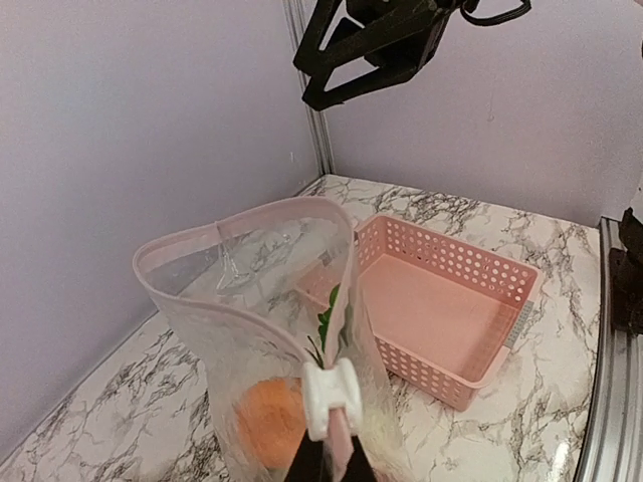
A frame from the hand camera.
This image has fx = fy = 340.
[request] Which of point (584,265) or point (539,459) is the shorter distance from the camera?
[reply] Point (539,459).
[request] Which one is farther, camera-wise: point (407,18) or point (148,146)?
[reply] Point (148,146).
[request] Using depth, how far is point (511,46) from point (539,459) (mm)?
[reply] About 664 mm.
[request] What's the depth to point (68,401) (mm)?
[reply] About 440 mm.
[request] the depth at point (511,46) (mm)?
[reply] About 498 mm.
[request] Check whether the distance from the camera to point (568,458) is below 100 mm. Yes or no?
[reply] No.
